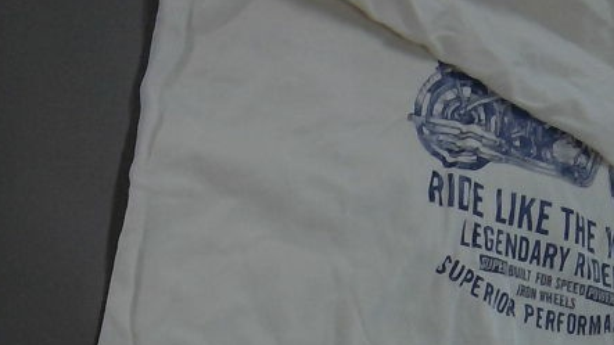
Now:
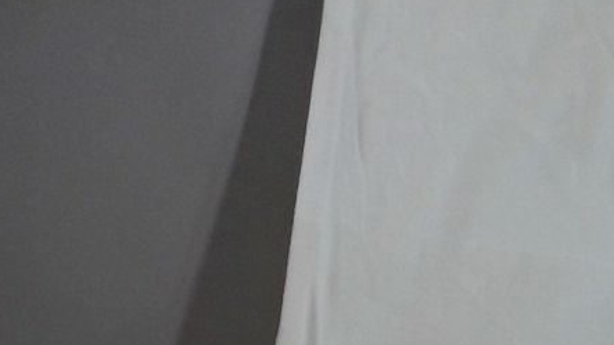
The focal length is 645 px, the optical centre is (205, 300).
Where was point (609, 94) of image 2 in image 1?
out of view
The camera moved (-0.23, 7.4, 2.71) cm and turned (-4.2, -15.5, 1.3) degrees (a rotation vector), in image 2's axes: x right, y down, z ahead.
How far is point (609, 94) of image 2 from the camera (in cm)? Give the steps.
Same point in image 1: out of view, so can't triangulate
Estimated depth ≈ 22.3 cm
